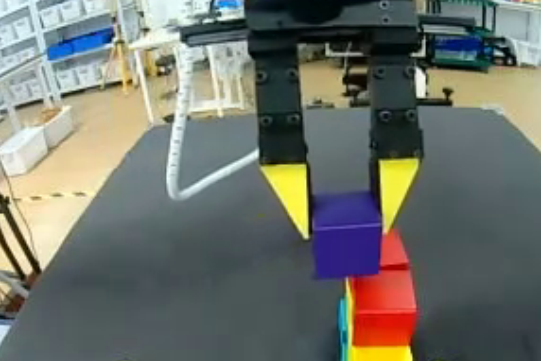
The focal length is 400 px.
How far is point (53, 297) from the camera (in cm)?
37.3
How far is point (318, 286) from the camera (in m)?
0.365
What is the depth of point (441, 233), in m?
0.411
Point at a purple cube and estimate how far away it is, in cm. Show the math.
Position in the image: (345, 220)
Endpoints: (347, 193), (347, 276)
Span in pixels = 276 − 193 = 83 px
True span ≈ 4.0 cm
Distance from the camera = focal length × true span ÷ span in pixels = 400 × 4.0 ÷ 83 = 19.3 cm
